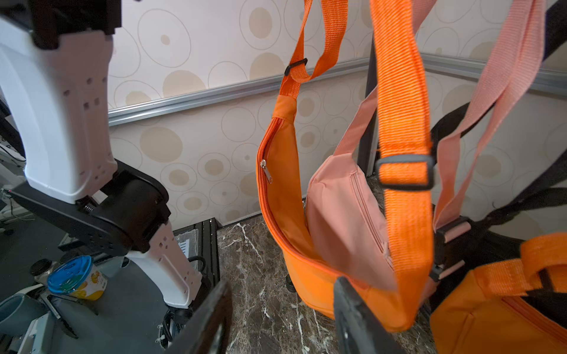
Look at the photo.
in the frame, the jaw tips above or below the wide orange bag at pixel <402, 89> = below
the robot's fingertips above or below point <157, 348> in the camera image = above
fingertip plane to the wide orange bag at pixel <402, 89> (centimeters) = 4.5
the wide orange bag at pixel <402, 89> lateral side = right
